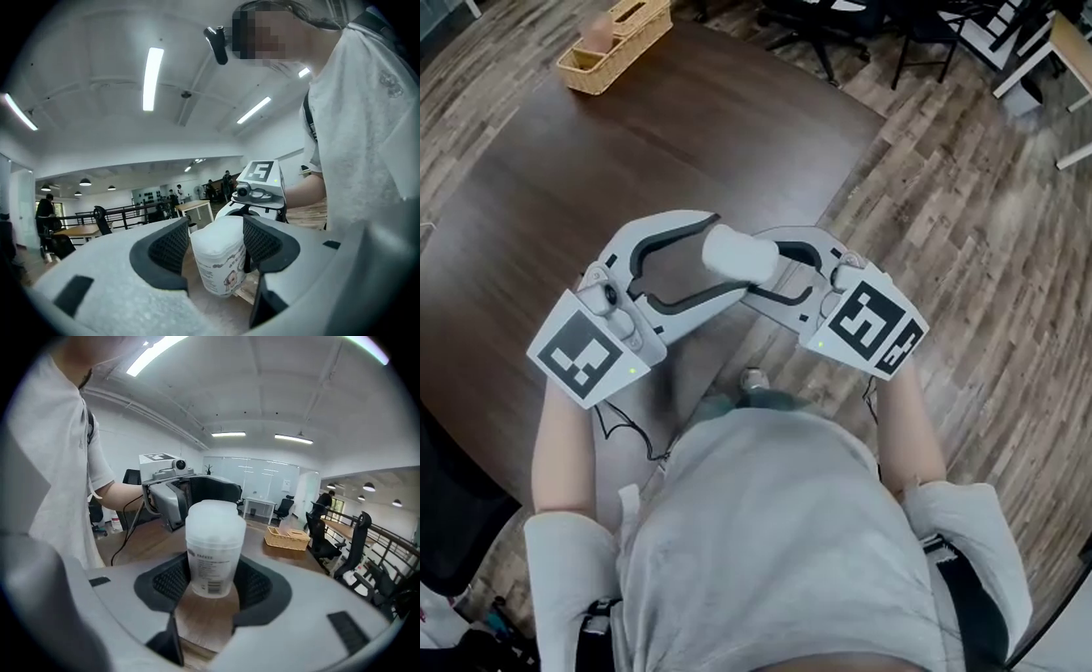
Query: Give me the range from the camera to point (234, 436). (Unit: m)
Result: around 3.80m
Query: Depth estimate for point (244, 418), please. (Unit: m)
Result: around 2.60m
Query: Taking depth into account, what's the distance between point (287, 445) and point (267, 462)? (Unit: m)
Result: around 1.11m
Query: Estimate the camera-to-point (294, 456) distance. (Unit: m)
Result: around 2.93m
